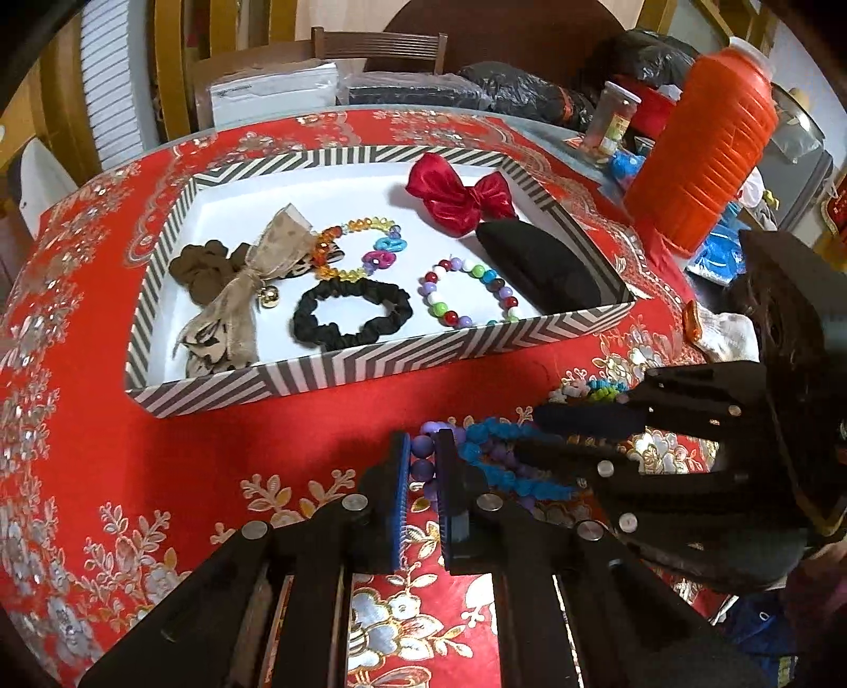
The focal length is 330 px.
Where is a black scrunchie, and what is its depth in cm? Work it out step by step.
Location: (377, 292)
Opposite edges: (292, 321), (409, 300)
Apparent size = sqrt((409 - 292)**2 + (321 - 300)**2) = 119 px
True size ~ 7.0 cm
Depth = focal length * true size / apparent size = 330 * 7.0 / 119 = 19.4 cm
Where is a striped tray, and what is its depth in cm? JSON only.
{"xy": [165, 395], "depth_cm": 12.1}
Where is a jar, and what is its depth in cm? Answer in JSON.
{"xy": [615, 108], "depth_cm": 36.5}
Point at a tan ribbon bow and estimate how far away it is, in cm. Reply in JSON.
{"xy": [218, 337], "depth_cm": 14.7}
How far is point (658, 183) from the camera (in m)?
0.27
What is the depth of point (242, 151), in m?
0.32
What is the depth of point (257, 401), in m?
0.16
